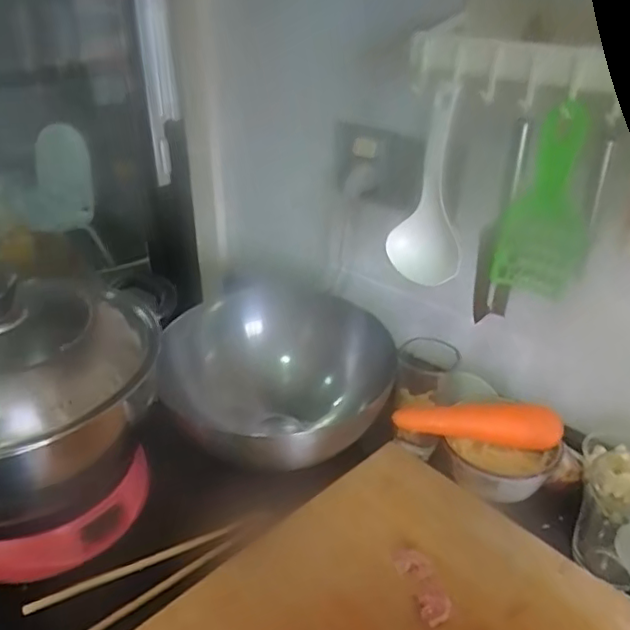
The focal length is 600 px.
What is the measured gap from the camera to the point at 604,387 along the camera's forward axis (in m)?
0.640

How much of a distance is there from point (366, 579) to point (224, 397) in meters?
0.246

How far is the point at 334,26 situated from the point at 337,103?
0.460 feet

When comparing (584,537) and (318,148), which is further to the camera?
(318,148)

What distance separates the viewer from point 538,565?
0.551 meters

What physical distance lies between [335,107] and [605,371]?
49.6cm

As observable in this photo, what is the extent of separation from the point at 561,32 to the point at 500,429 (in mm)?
413

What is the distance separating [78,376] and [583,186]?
1.458 ft

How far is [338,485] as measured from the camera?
0.634 meters

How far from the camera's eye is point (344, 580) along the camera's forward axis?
1.782ft

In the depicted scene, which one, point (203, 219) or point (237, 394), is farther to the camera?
point (203, 219)

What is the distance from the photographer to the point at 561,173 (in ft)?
1.620

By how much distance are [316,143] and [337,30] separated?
0.663 feet

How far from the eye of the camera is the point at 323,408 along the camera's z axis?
0.698 metres

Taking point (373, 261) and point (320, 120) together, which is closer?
point (373, 261)

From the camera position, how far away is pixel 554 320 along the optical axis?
633mm

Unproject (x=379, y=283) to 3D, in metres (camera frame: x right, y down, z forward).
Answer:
(0.084, -0.041, 0.773)

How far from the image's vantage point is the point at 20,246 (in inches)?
41.45

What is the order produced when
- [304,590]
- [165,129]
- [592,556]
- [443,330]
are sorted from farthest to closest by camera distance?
[165,129] → [443,330] → [592,556] → [304,590]

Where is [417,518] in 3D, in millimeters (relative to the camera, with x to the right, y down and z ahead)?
(103, 204, 598)

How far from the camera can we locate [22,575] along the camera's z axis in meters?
0.544

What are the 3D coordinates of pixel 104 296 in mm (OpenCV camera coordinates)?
(-220, -19, 623)

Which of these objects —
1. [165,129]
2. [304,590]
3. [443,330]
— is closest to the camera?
[304,590]
